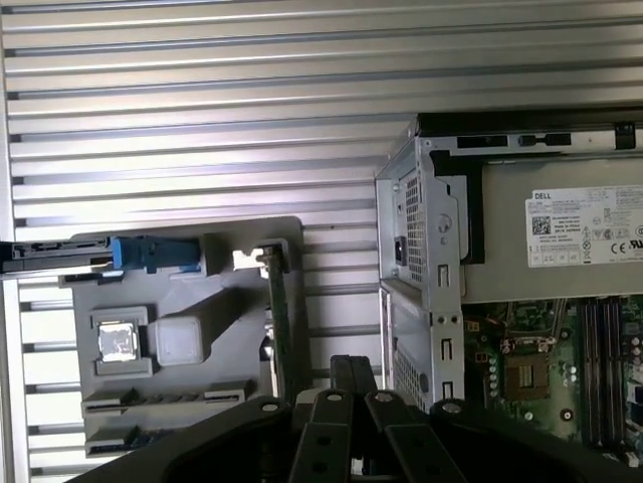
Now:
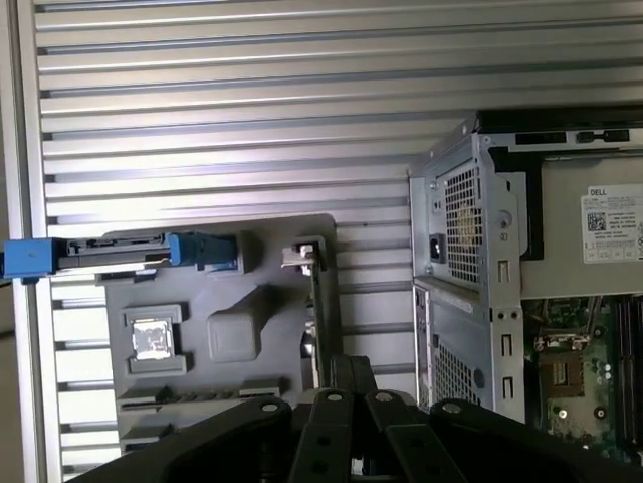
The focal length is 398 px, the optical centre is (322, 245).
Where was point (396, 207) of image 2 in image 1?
[363, 209]
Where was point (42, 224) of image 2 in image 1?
[10, 227]
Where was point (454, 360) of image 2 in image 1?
[407, 364]
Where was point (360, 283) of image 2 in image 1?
[327, 285]
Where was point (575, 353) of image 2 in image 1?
[541, 355]
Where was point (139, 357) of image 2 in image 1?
[105, 359]
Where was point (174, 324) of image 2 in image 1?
[140, 326]
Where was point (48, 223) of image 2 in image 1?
[16, 226]
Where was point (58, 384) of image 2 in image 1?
[26, 386]
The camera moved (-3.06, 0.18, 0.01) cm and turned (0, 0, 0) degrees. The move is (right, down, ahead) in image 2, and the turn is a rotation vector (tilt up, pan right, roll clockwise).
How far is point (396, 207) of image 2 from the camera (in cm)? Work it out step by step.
Match in image 1: (363, 209)
Lens distortion: small
With the camera's turn undone = (363, 209) rotated by (0, 0, 0) degrees = (363, 209)
Disparity in x = 363 - 396 = -33 px
Pixels from centre = 363 - 322 = 41 px
Depth = (focal length · move right - pixels from centre · move ahead) / disparity = (398 · (-3.06) - 41 · 0.01) / (-33) = (-1217.88 - 0.41) / (-33) = -1218.29 / (-33) = 36.9 cm
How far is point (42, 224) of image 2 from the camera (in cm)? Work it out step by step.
Match in image 1: (10, 227)
Lens distortion: small
With the camera's turn undone = (10, 227) rotated by (0, 0, 0) degrees = (10, 227)
Disparity in x = 10 - 42 = -32 px
Pixels from centre = 10 - 322 = -312 px
Depth = (focal length · move right - pixels from centre · move ahead) / disparity = (398 · (-3.06) - (-312) · 0.01) / (-32) = (-1217.88 - (-3.12)) / (-32) = -1214.76 / (-32) = 38.0 cm
